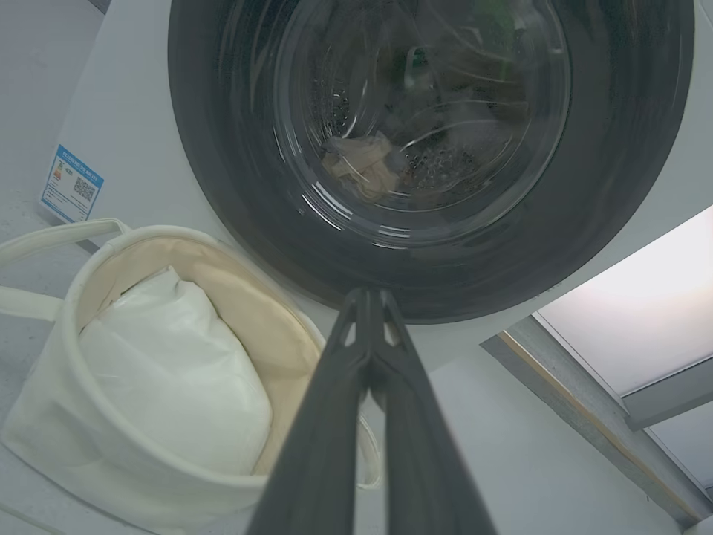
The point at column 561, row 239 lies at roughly 15.9 in from the camera.
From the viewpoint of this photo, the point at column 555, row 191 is 15.6 in away.
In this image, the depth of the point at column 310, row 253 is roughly 18.7 in.
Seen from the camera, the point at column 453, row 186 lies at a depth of 18.1 in.
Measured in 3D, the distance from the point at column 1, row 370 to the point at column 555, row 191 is 26.8 in.
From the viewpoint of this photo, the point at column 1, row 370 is 17.6 in away.
